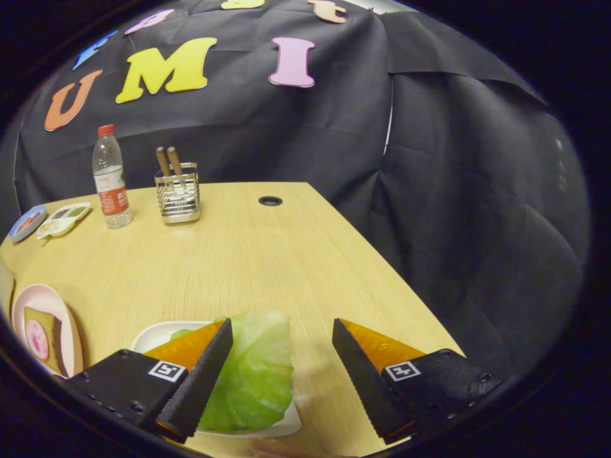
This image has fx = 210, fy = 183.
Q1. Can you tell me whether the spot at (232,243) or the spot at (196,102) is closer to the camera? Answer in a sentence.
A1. In the depth comparison of the spot at (232,243) and the spot at (196,102), the closer one is the spot at (232,243).

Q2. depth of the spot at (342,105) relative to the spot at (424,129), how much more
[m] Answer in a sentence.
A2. The depth offset of the spot at (342,105) relative to the spot at (424,129) is 0.089 m.

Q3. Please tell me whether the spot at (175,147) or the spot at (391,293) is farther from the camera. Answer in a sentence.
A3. Between the spot at (391,293) and the spot at (175,147), the one that lies farther from the camera is the spot at (175,147).

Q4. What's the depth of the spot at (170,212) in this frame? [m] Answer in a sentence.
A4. The spot at (170,212) appears at a camera distance of 0.311 m.

